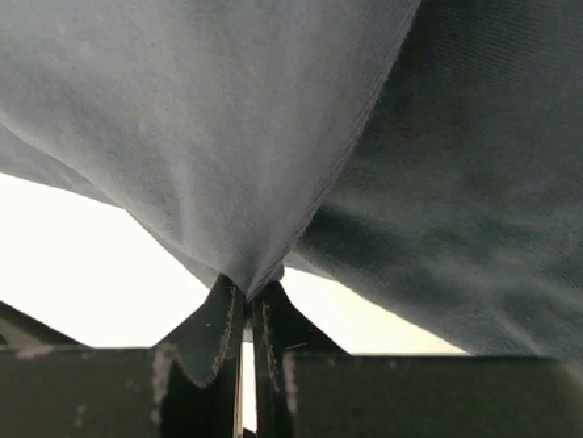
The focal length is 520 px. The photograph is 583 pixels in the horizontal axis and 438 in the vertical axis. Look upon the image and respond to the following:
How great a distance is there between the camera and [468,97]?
0.108 metres

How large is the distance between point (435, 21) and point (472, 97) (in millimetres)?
18

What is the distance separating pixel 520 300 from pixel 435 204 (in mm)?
33

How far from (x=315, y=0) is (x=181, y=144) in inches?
2.64

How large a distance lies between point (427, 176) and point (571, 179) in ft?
0.103

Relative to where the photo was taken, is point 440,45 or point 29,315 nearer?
point 440,45

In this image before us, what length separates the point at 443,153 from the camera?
12.0 centimetres

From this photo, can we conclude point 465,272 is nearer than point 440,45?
No

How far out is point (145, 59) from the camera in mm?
155

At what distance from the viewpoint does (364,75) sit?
0.377 ft

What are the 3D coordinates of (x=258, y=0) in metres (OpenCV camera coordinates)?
(-0.008, -0.054, 0.123)

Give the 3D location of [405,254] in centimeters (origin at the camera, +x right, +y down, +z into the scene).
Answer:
(3.3, 1.0, 14.6)

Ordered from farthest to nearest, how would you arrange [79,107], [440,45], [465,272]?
1. [79,107]
2. [465,272]
3. [440,45]

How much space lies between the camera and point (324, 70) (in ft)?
0.396

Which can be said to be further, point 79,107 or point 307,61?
point 79,107

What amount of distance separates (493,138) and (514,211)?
2.1 centimetres

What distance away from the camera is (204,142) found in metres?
0.155

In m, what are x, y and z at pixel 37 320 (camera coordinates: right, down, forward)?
(-0.243, 0.098, 0.467)

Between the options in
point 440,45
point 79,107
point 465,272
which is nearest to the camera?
point 440,45

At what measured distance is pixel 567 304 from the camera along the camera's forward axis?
0.123 m

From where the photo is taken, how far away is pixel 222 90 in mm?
144

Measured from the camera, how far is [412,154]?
0.408 feet

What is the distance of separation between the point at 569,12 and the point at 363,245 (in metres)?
0.079
